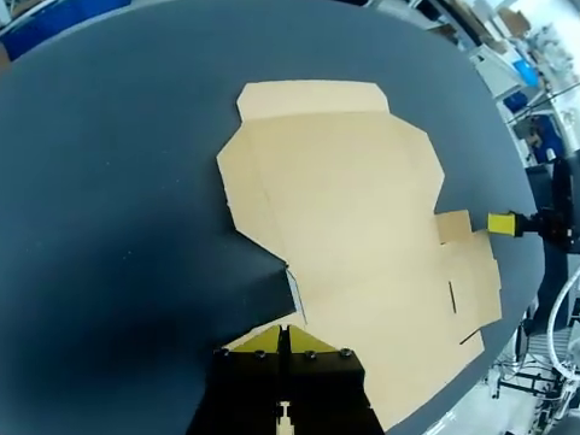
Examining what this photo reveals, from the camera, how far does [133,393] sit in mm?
145

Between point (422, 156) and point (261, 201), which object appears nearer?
point (261, 201)

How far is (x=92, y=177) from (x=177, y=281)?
0.13 metres

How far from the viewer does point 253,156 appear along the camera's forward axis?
0.22 meters

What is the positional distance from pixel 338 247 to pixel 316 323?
7.1cm

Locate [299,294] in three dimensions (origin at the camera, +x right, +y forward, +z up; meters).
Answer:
(0.008, 0.207, -0.065)

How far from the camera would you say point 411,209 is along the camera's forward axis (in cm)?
26.4

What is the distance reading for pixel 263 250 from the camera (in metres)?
0.21

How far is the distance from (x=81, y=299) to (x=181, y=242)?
107 mm

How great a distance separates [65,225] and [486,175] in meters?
0.58

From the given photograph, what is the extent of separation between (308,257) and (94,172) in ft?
0.69

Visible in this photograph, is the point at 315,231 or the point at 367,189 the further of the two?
the point at 367,189

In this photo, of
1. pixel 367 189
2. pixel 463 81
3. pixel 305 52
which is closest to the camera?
pixel 367 189

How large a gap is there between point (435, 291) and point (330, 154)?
0.20m

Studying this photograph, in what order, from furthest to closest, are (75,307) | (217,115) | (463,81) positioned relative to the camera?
(463,81) > (217,115) > (75,307)

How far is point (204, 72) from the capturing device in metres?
0.23

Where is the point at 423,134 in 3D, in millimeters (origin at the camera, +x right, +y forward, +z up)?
(180, 296, 115)

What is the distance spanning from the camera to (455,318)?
257 mm

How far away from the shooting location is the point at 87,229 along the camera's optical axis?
0.543 ft

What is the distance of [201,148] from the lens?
8.29 inches

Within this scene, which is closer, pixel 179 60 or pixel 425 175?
pixel 179 60

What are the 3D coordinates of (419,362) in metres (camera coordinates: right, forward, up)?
(0.150, 0.229, -0.162)

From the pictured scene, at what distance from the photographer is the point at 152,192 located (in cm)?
19.0
